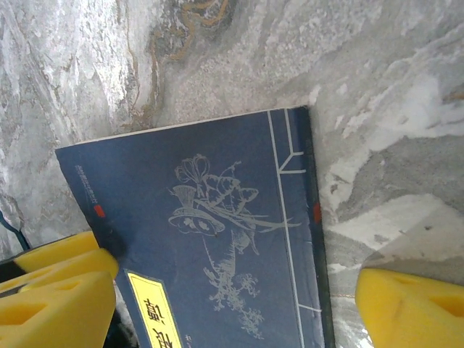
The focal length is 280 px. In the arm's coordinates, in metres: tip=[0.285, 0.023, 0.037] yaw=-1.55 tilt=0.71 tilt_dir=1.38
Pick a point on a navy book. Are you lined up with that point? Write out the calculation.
Navy book: at (210, 239)
Spot straight below the gripper: (257, 263)
Error right in the picture ≈ -0.021 m
Error up in the picture ≈ 0.003 m
Picture right, in the arm's axes = (cos(yaw), sin(yaw)) = (cos(-1.55), sin(-1.55)) = (0.021, -1.000)
Picture up, in the arm's axes = (-sin(yaw), cos(yaw)) = (1.000, 0.021)
Move = error right × picture right + error up × picture up = -0.021 × (0.021, -1.000) + 0.003 × (1.000, 0.021) = (0.003, 0.021) m
Goal = tip + move = (0.285, 0.023) + (0.003, 0.021) = (0.288, 0.044) m
Distance to move = √(0.003² + 0.021²) = 0.021 m
Lined up (within 0.02 m)? 0.021 ≥ 0.02, so no
